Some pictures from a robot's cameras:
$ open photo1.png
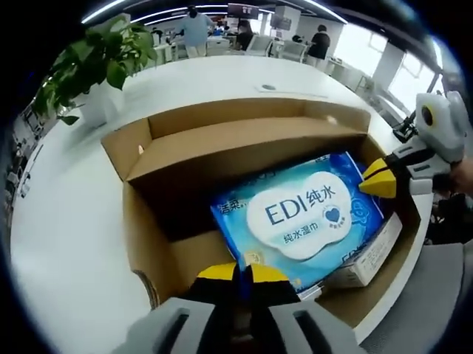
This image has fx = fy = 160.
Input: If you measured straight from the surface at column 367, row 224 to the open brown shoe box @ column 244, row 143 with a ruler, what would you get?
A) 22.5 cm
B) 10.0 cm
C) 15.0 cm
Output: C)
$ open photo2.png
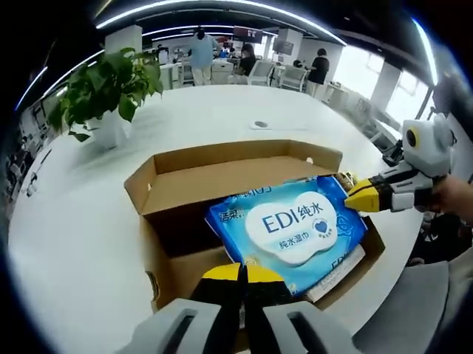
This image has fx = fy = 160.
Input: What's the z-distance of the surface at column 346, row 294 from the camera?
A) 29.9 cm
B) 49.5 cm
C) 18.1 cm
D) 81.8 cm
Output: C)
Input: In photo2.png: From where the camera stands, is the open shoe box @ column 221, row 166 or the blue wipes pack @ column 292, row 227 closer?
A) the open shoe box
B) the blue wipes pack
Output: B)
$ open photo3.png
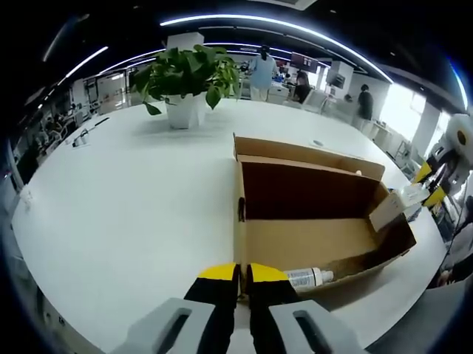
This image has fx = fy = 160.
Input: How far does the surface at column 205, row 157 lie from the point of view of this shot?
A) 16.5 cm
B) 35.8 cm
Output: B)
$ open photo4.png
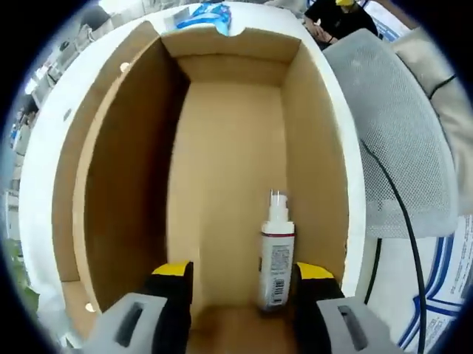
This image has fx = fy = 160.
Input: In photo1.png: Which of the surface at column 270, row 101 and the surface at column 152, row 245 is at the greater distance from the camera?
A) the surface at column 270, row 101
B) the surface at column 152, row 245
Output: A)
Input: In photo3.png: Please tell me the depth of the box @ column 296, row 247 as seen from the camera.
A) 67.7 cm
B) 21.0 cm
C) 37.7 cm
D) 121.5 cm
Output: B)
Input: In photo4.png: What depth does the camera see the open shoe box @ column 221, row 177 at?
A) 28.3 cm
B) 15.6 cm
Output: B)
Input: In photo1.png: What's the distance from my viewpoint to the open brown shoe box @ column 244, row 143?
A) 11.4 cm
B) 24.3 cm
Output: A)
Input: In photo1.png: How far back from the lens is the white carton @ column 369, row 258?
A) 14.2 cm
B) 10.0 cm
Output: B)
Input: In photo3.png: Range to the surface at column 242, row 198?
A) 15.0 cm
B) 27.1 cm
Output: A)
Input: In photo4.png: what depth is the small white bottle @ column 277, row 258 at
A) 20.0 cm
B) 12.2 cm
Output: B)
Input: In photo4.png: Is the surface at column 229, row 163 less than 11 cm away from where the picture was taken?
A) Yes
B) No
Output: B)
